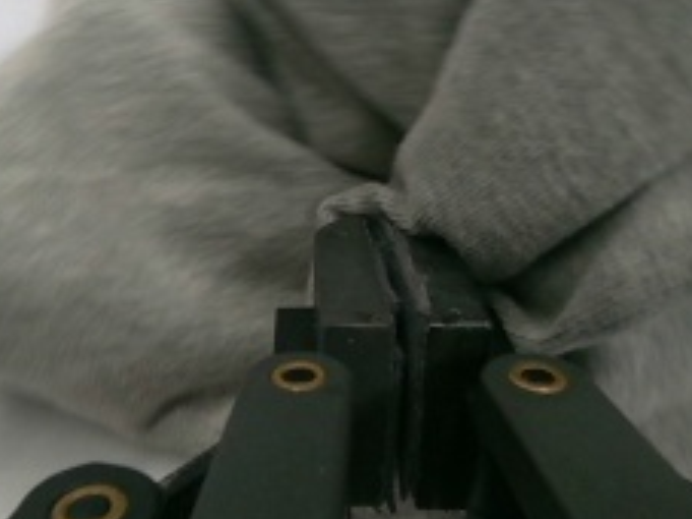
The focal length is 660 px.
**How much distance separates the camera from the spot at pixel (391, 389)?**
~8.4 cm

